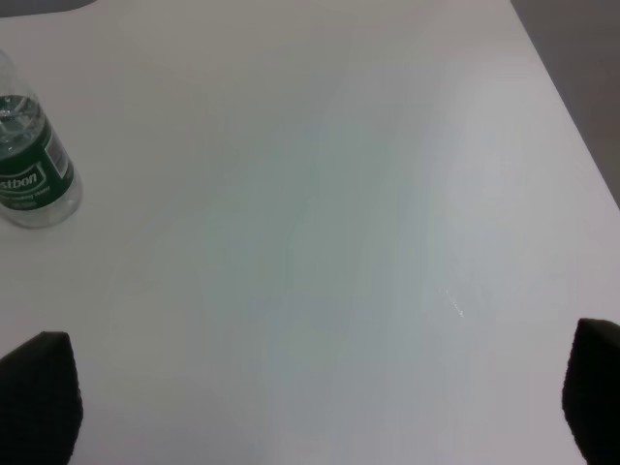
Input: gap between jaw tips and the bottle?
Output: 30.5 centimetres.
